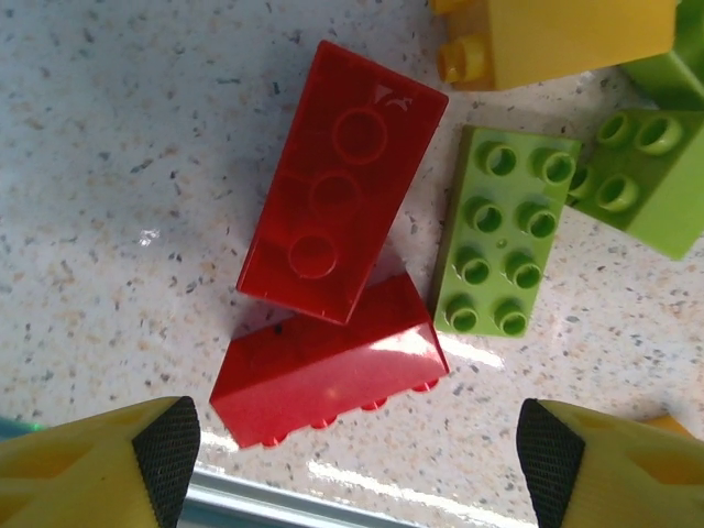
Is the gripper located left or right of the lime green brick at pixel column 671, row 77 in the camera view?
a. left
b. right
a
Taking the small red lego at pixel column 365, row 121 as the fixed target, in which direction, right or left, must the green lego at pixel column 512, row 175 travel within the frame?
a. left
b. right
a
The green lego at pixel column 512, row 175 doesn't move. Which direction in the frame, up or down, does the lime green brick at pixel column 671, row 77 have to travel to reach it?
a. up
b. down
b
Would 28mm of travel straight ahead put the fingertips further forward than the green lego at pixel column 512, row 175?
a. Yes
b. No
b
